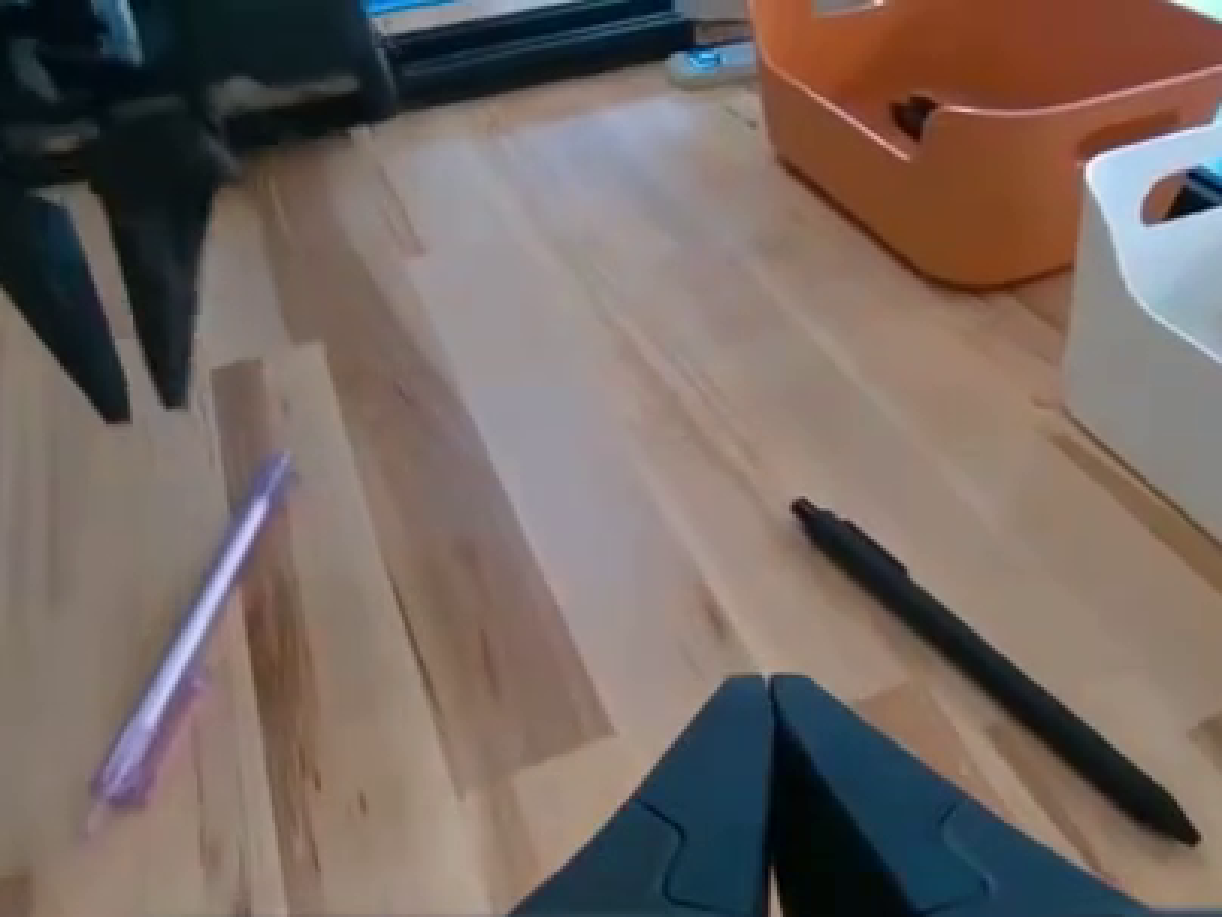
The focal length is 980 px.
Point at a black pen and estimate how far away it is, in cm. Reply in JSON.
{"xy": [857, 555], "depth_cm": 29.3}
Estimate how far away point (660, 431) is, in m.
0.348
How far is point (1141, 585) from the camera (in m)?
0.288
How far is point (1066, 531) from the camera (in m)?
0.306
